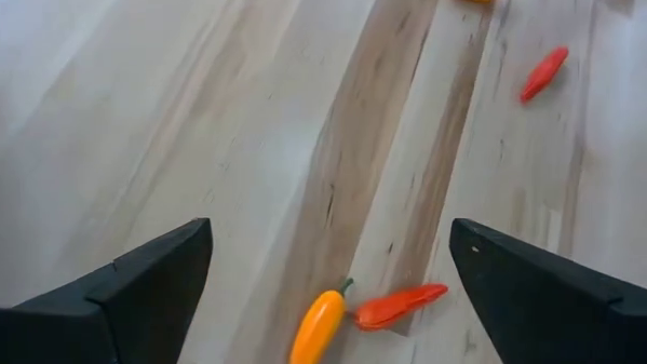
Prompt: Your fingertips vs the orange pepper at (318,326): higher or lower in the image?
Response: higher

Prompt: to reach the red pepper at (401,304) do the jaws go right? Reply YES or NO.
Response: YES

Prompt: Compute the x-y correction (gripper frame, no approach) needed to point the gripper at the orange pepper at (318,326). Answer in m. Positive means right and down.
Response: (-0.003, 0.070)

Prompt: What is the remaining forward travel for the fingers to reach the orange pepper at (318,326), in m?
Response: 0.037

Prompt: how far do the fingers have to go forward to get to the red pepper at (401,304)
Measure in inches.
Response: 2.1

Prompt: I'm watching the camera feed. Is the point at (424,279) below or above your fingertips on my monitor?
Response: below

